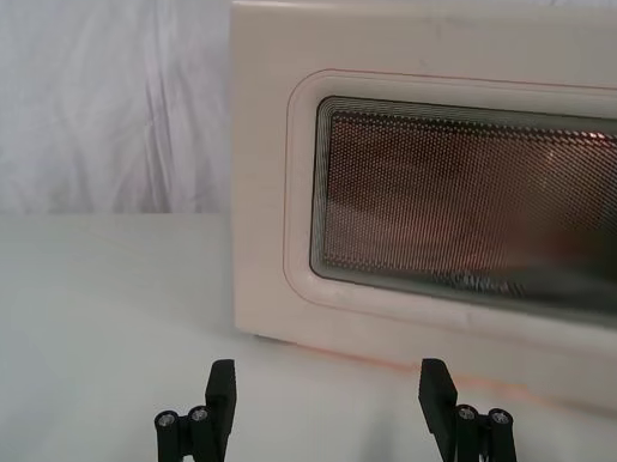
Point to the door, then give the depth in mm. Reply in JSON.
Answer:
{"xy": [490, 212], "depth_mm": 304}

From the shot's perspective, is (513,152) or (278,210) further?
(278,210)

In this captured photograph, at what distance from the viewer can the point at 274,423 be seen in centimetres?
31.2

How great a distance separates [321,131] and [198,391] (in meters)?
0.200

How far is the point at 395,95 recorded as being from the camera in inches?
11.25

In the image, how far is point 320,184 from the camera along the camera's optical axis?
32.7 centimetres

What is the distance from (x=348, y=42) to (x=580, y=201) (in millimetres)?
170

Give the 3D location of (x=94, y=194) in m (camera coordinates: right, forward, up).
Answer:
(-0.306, 0.668, 0.052)

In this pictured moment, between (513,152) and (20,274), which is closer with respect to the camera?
(513,152)

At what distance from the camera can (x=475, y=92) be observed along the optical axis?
27.4 cm

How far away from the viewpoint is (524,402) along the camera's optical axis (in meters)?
0.333

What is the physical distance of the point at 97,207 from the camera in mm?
676

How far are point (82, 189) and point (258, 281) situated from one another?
0.435 meters

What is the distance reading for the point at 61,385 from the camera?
1.104 ft

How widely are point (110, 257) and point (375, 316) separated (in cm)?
30.3

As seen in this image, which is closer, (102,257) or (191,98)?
(102,257)

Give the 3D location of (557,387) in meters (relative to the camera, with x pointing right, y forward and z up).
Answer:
(0.177, 0.341, -0.111)

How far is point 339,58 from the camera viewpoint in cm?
28.7
